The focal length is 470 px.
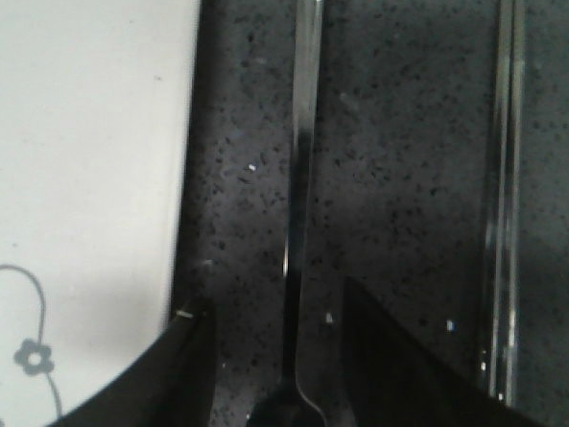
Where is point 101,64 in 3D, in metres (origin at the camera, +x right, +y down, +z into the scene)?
(-0.056, -0.046, 0.143)

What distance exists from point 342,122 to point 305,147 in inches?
0.56

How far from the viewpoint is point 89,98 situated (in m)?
0.14

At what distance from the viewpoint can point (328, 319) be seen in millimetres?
153

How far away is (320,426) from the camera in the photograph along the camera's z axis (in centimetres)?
14.6

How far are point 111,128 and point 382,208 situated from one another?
89mm

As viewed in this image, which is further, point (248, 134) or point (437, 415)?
point (248, 134)

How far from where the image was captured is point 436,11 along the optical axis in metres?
0.15

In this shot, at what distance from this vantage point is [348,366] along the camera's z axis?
0.11 m

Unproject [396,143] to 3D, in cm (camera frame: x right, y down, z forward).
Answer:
(3.6, -2.2, 15.2)

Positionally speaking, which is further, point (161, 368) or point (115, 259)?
point (115, 259)

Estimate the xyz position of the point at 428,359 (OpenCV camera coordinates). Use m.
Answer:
(0.025, 0.025, 0.084)

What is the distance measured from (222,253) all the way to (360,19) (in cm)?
8.6

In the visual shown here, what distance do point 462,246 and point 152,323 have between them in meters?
0.10

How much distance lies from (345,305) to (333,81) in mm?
73

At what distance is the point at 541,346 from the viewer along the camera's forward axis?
0.16 meters

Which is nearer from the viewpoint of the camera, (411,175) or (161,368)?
(161,368)

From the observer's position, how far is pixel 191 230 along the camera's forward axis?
0.15 metres

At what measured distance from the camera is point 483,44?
15.3 centimetres

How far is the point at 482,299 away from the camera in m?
0.15

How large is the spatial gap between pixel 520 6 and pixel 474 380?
12.1 cm
